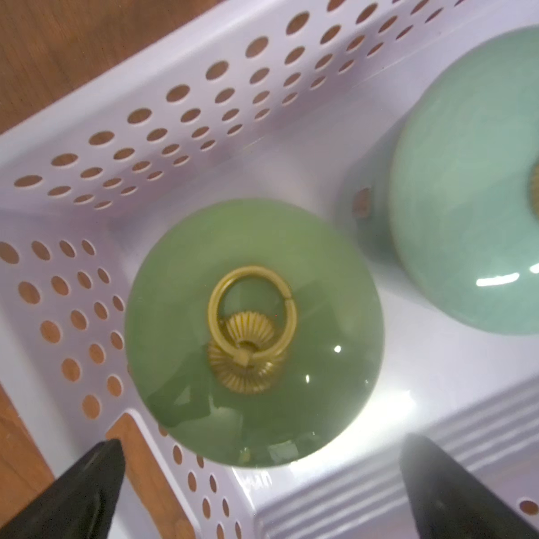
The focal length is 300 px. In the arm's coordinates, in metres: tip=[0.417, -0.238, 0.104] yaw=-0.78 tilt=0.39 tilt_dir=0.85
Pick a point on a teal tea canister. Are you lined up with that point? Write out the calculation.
Teal tea canister: at (255, 313)
Going straight down, the gripper lands at: (265, 447)
Offset right in the image: about -0.003 m
Offset up in the image: about 0.042 m
Image right, in the arm's axes = (cos(yaw), sin(yaw)) = (cos(-0.78), sin(-0.78)) = (0.711, -0.703)
Image up, in the arm's axes = (-sin(yaw), cos(yaw)) = (0.703, 0.711)
Move = offset right * image right + offset up * image up = -0.003 * (0.711, -0.703) + 0.042 * (0.703, 0.711) = (0.027, 0.032) m
Target = tip + move = (0.417, -0.238) + (0.027, 0.032) = (0.444, -0.206) m
Distance to move = sqrt(0.027^2 + 0.032^2) = 0.042 m
Lined up (within 0.02 m)? 0.042 >= 0.02, so no
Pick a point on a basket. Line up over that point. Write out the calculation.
Basket: at (255, 105)
Going straight down, the gripper lands at: (265, 447)
Offset right in the image: about -0.006 m
Offset up in the image: about 0.118 m
Image right, in the arm's axes = (cos(yaw), sin(yaw)) = (cos(-0.78), sin(-0.78)) = (0.711, -0.703)
Image up, in the arm's axes = (-sin(yaw), cos(yaw)) = (0.703, 0.711)
Move = offset right * image right + offset up * image up = -0.006 * (0.711, -0.703) + 0.118 * (0.703, 0.711) = (0.079, 0.088) m
Target = tip + move = (0.417, -0.238) + (0.079, 0.088) = (0.496, -0.150) m
Distance to move = sqrt(0.079^2 + 0.088^2) = 0.118 m
Already lined up (within 0.02 m)? 0.118 >= 0.02, so no
